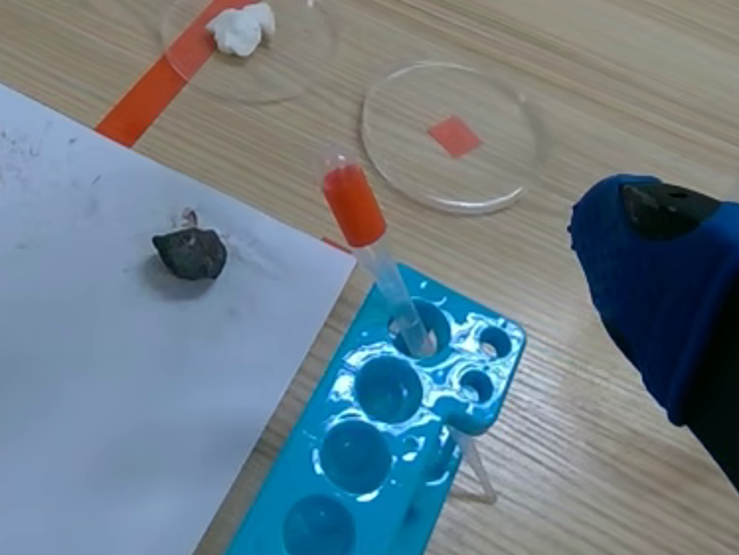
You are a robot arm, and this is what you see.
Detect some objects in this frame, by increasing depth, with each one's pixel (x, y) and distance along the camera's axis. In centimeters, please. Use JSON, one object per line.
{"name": "black rock", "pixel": [190, 253], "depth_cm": 30.6}
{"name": "clear petri dish", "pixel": [449, 137], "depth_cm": 38.1}
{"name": "white cotton ball", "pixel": [236, 32], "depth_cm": 38.5}

